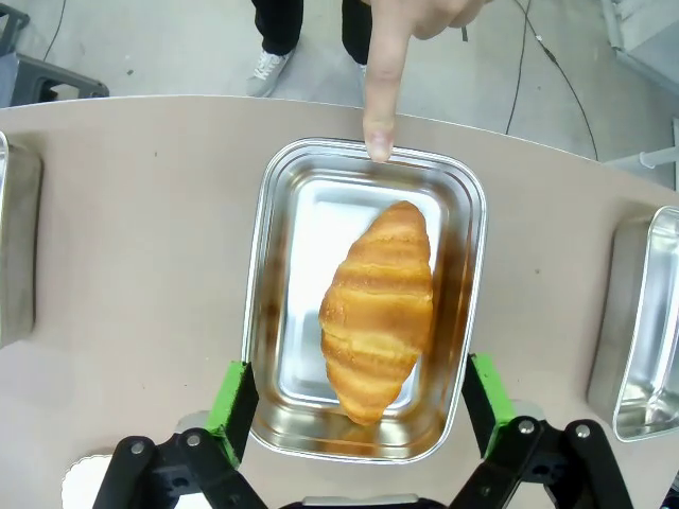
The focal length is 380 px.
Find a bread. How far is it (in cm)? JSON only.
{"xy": [379, 310], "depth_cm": 21.7}
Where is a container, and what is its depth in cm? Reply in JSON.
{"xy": [271, 203], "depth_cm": 21.1}
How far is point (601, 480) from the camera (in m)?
0.064
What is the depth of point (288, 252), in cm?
25.4
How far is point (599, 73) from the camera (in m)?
1.116
